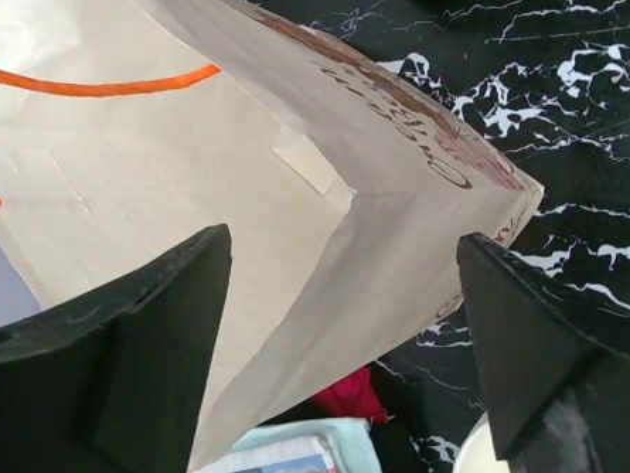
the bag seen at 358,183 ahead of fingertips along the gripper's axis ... 0.9cm
